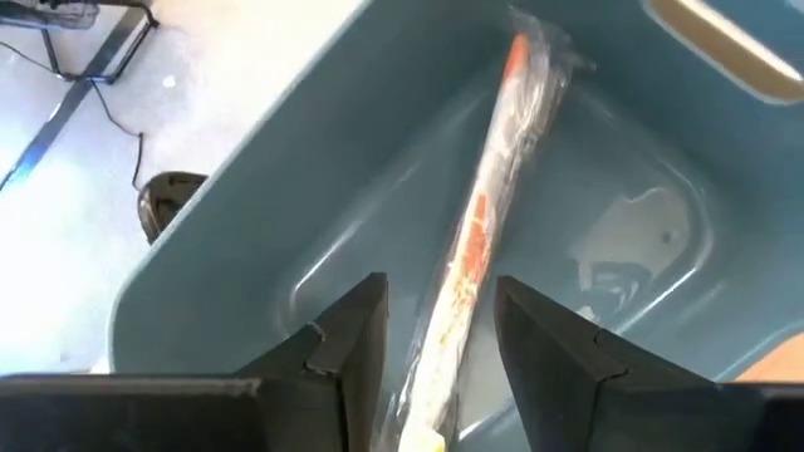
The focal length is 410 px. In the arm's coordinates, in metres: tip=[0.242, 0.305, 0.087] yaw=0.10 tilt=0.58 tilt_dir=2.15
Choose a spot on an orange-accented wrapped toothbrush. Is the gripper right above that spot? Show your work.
Orange-accented wrapped toothbrush: at (489, 226)
Where the gripper would land: (469, 299)
Error right in the image ≈ 0.009 m
Error up in the image ≈ 0.027 m
Image right, in the arm's axes = (cos(yaw), sin(yaw)) = (cos(0.10), sin(0.10)) = (0.995, 0.100)
Image up, in the arm's axes = (-sin(yaw), cos(yaw)) = (-0.100, 0.995)
Move = error right × image right + error up × image up = 0.009 × (0.995, 0.100) + 0.027 × (-0.100, 0.995) = (0.006, 0.028) m
Goal = tip + move = (0.242, 0.305) + (0.006, 0.028) = (0.248, 0.333) m
Length of the move = √(0.006² + 0.028²) = 0.029 m
Lined up (within 0.02 m)? 0.029 ≥ 0.02, so no
